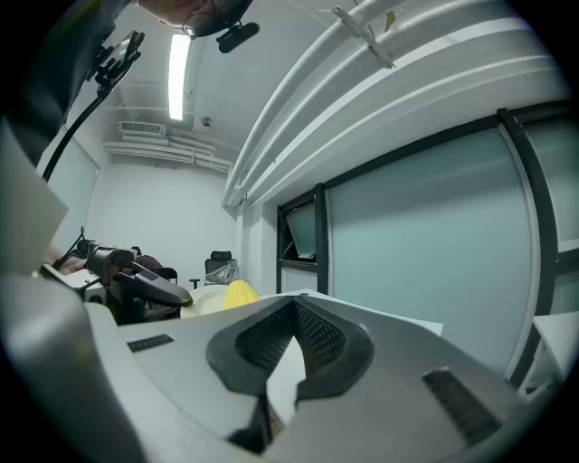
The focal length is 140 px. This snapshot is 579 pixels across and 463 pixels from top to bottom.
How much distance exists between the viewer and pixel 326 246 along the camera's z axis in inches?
50.19

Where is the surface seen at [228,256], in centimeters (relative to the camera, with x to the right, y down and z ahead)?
(-102.0, 42.7, 209.2)

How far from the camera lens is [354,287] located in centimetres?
104.5

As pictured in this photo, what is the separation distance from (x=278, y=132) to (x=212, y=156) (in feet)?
6.629

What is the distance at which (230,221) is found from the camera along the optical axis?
287.1 cm

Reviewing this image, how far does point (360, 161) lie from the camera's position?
94.8cm

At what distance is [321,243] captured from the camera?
1.268 meters

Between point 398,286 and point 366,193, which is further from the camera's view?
point 366,193

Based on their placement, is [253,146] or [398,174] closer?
[398,174]

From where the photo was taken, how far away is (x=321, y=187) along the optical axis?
135.7 cm

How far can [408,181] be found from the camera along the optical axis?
739mm

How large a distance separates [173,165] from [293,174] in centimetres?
281.8

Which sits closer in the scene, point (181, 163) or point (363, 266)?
point (363, 266)

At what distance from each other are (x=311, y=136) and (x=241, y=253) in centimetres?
203.2

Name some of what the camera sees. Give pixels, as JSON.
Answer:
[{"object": "corn", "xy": [239, 294]}]

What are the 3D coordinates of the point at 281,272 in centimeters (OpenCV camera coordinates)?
(-13.9, 63.4, 198.4)

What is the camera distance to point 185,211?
233.9 centimetres

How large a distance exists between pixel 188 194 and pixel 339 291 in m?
3.138
